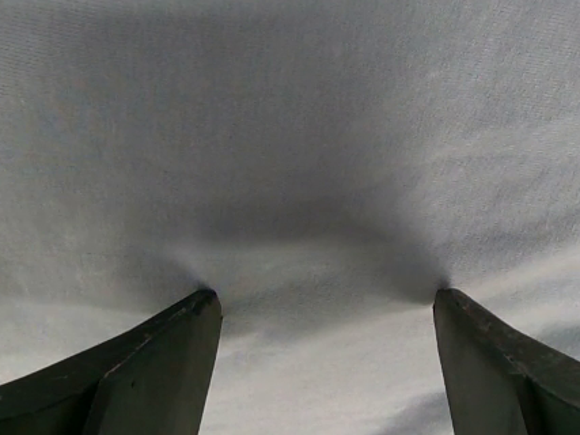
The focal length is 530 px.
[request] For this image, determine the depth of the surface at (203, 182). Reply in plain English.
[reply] The distance from the camera to the surface at (203, 182) comes out to 12.0 cm.
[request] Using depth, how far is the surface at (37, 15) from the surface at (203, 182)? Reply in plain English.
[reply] The 3D distance between the surface at (37, 15) and the surface at (203, 182) comes to 4.3 cm.
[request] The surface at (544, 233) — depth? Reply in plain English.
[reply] From the lens, the surface at (544, 233) is about 13.6 cm away.
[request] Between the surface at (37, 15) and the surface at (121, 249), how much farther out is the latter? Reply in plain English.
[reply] The additional distance from the camera to the surface at (121, 249), beyond the surface at (37, 15), is 3.8 cm.
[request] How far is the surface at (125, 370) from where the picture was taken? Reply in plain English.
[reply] Looking through the camera, the surface at (125, 370) is about 9.1 cm away.
